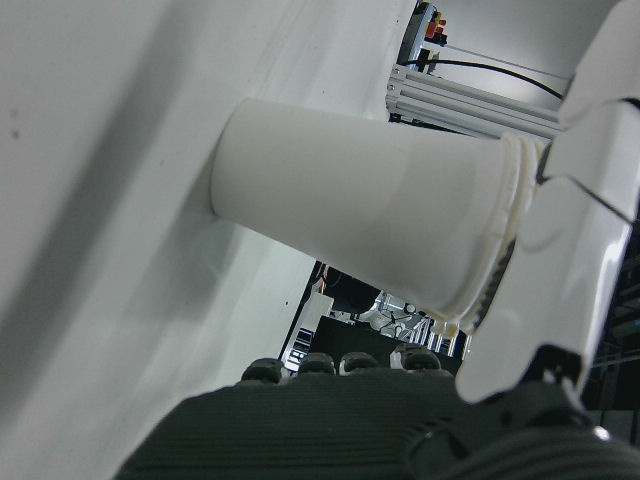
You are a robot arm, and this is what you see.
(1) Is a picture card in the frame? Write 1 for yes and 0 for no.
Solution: 0
(2) Depth estimate for the cup @ (371, 215), please. Use centimetres. Answer absent if you can't see it.
Solution: 15.8 cm
